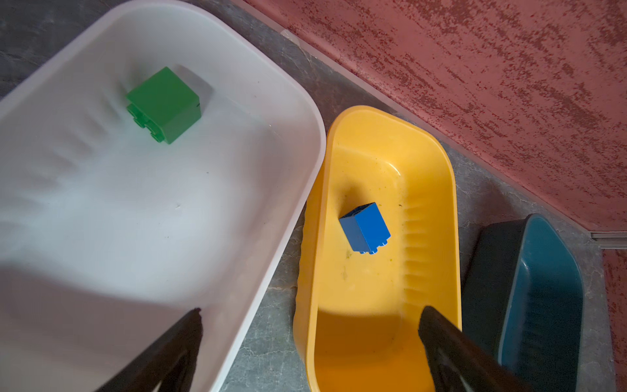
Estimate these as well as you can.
Question: If this photo were flipped vertically, top to bottom, would the blue lego at pixel (366,232) be on the right or left side of the green lego at pixel (164,108)?
Answer: right

Question: Does moving the green lego at pixel (164,108) a short way to the right in the image take it farther from the blue lego at pixel (366,232)?
Answer: no

